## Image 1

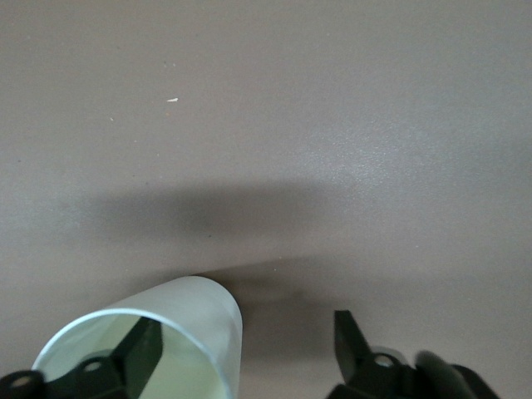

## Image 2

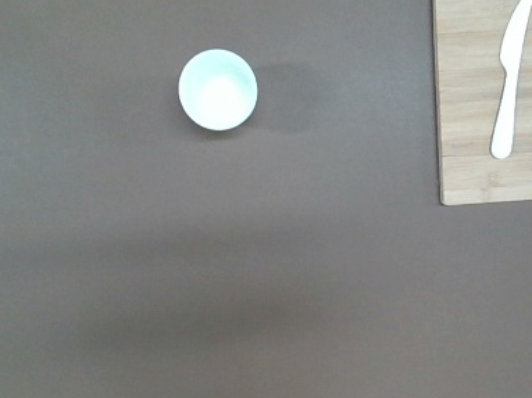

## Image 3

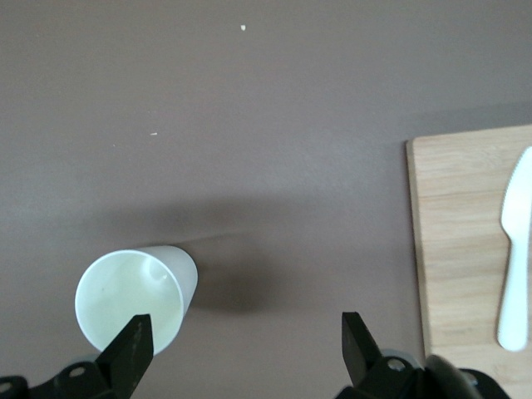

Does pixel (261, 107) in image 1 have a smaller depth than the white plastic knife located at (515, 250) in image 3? Yes.
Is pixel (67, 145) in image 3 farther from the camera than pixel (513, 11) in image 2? No.
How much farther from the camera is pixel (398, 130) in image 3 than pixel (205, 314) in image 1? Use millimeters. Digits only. 157
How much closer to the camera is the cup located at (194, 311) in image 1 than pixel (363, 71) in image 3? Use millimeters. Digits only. 161
